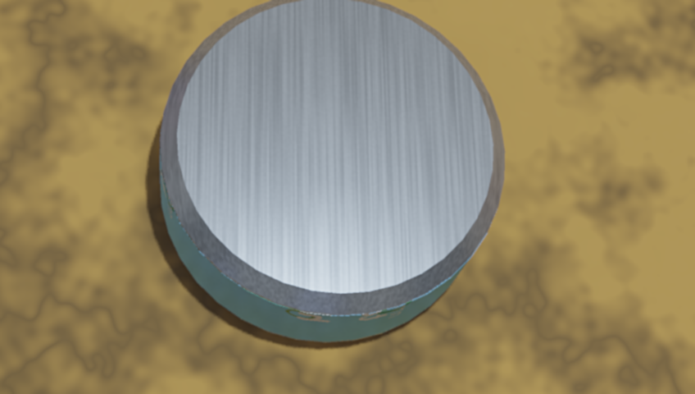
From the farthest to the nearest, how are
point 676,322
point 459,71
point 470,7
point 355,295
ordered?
point 470,7 → point 676,322 → point 459,71 → point 355,295

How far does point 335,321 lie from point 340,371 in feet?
0.087

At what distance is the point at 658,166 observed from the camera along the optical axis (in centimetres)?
35.3

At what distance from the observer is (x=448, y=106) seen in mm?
311

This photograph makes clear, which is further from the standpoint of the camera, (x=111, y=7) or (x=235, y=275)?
(x=111, y=7)

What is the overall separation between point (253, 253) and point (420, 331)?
0.191ft

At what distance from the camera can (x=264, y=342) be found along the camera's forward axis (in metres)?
0.320

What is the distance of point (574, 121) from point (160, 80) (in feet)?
0.379

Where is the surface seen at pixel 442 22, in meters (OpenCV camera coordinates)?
(0.027, -0.050, 0.360)

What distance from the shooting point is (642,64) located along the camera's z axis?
364mm

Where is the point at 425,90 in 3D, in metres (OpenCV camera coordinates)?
(0.019, -0.026, 0.312)

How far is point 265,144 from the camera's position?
30.1 cm

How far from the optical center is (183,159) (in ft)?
0.975

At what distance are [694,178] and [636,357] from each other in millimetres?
56

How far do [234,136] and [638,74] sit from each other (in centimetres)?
12.8

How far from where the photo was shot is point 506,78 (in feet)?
1.169

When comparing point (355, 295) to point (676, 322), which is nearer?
point (355, 295)

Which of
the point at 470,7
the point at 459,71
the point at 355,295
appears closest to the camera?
the point at 355,295

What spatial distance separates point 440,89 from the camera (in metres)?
0.313

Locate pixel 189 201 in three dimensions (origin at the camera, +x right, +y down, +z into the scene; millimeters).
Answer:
(-37, 1, 294)

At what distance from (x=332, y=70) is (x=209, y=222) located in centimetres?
5.0

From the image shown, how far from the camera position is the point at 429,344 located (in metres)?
0.326
